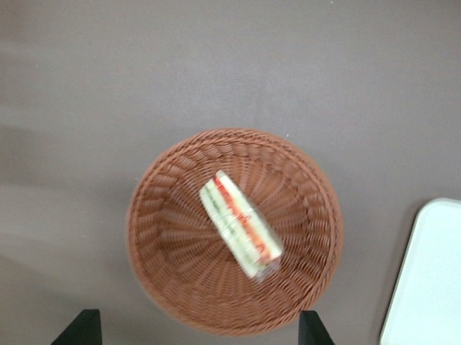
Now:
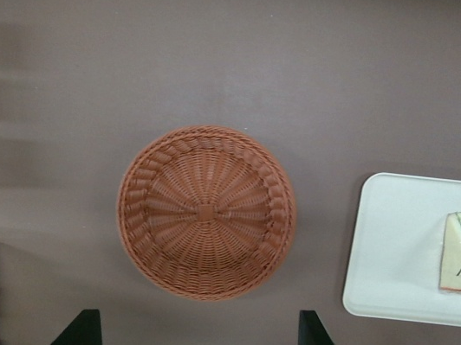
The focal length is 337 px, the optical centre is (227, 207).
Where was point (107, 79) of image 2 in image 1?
[125, 63]
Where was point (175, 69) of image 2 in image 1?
[209, 57]
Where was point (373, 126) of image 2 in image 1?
[439, 145]
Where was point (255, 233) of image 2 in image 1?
[287, 260]
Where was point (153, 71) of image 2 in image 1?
[183, 57]
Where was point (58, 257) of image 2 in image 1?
[51, 269]
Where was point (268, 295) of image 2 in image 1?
[294, 330]
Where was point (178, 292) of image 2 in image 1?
[193, 324]
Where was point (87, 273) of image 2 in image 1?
[84, 290]
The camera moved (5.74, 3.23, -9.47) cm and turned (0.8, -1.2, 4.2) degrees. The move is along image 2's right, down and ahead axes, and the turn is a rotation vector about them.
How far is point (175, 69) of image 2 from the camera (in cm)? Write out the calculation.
In image 1: (209, 57)
Lens distortion: small
With the camera's turn undone = (209, 57) rotated by (-0.8, 1.2, -4.2) degrees = (205, 64)
Parallax in x = 205 − 175 = 30 px
Pixels from centre = 205 − 227 = -22 px
Depth = (focal length × move right − pixels from centre × move ahead) ÷ parallax = (337 × 5.74 − (-22) × (-9.47)) ÷ 30 = (1934.38 − 208.34) ÷ 30 = 1726.04 ÷ 30 = 57.5 cm
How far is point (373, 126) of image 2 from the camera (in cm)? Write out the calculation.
In image 1: (439, 145)
Lens distortion: small
With the camera's turn undone = (439, 145) rotated by (-0.8, 1.2, -4.2) degrees = (443, 133)
Parallax in x = 443 − 373 = 70 px
Pixels from centre = 443 − 227 = 216 px
Depth = (focal length × move right − pixels from centre × move ahead) ÷ parallax = (337 × 5.74 − 216 × (-9.47)) ÷ 70 = (1934.38 − (-2045.52)) ÷ 70 = 3979.9 ÷ 70 = 56.9 cm
